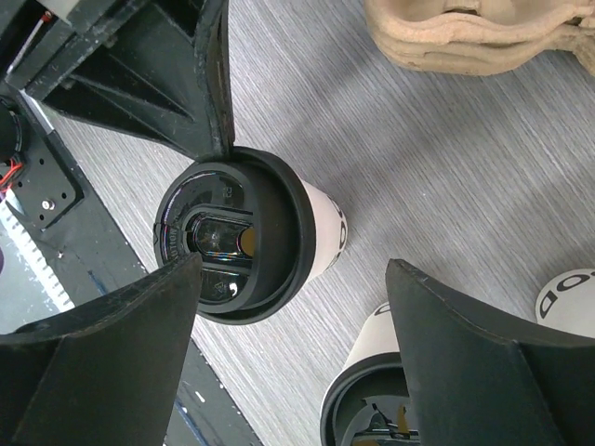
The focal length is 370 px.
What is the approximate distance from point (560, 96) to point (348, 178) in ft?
0.484

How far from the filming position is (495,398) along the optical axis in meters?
0.068

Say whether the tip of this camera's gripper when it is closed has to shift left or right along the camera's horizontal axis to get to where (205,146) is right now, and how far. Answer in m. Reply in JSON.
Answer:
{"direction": "left", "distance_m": 0.038}

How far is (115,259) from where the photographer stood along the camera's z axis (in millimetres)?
359

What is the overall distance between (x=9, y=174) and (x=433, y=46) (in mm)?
400

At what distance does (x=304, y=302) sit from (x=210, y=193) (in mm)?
170

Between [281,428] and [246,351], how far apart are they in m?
0.082

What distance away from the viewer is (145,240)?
0.345 metres

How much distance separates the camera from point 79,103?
13.1 centimetres

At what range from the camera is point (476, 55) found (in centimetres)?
18.5

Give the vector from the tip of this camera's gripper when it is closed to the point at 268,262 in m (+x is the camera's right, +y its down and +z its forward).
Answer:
(-0.010, -0.001, 0.005)

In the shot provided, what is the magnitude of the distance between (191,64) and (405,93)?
0.183 m

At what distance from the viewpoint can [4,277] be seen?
0.406 metres

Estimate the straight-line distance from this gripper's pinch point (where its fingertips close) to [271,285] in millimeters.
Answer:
18

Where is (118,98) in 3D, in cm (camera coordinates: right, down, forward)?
(-6.9, -4.7, 13.8)

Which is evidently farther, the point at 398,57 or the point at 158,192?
the point at 158,192

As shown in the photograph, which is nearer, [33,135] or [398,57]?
[398,57]

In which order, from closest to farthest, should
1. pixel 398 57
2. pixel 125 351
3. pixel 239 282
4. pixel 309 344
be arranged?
pixel 125 351
pixel 239 282
pixel 398 57
pixel 309 344

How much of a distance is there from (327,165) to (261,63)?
95 millimetres

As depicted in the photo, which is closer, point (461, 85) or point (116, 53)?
point (116, 53)

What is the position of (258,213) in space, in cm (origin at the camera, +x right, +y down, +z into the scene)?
(-1.7, -0.4, 15.1)

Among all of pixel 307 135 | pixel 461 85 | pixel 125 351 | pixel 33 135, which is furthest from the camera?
pixel 33 135

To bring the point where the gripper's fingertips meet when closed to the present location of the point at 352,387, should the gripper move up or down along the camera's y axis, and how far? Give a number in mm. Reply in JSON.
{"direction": "down", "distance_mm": 64}

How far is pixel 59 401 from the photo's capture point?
6.4 centimetres

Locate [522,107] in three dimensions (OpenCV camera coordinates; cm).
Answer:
(14.8, -7.7, 24.0)

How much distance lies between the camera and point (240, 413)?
351mm

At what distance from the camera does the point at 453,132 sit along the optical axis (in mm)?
255
